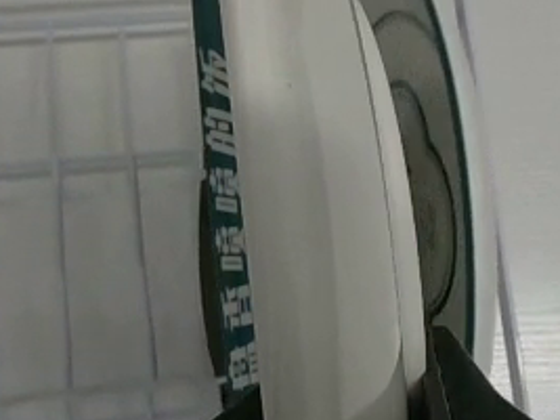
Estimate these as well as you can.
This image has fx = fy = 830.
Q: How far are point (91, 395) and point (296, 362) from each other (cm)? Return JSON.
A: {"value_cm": 29.7}
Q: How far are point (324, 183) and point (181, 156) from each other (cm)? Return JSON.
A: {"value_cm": 30.1}
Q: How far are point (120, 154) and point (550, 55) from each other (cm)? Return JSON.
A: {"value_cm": 21.4}
